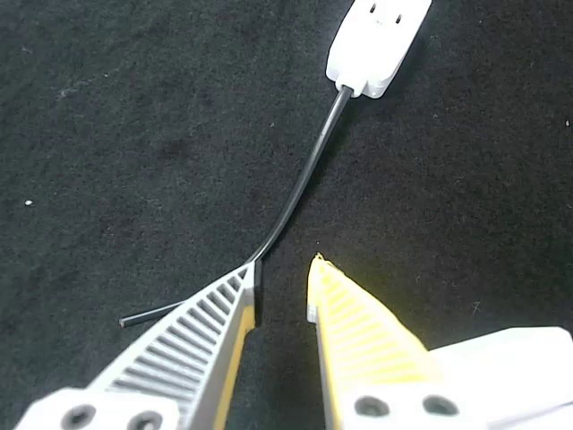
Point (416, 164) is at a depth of 173 mm.
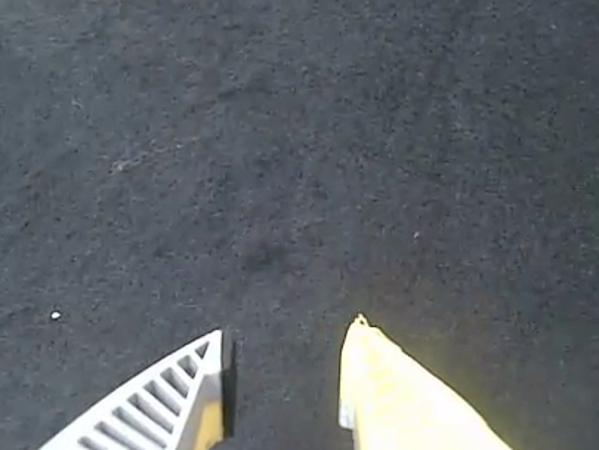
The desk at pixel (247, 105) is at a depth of 215 mm.
